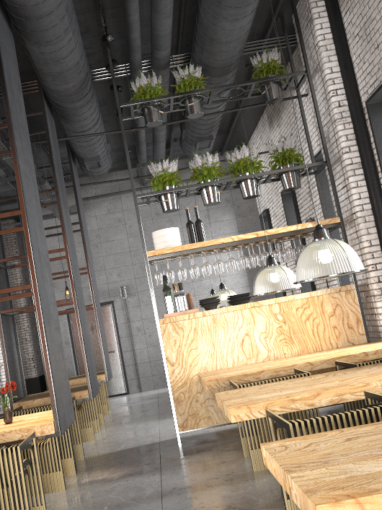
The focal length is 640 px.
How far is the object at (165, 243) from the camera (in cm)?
768.0
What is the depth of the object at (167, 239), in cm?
768.5
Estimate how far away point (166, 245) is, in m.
7.659
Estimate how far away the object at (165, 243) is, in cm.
768.4
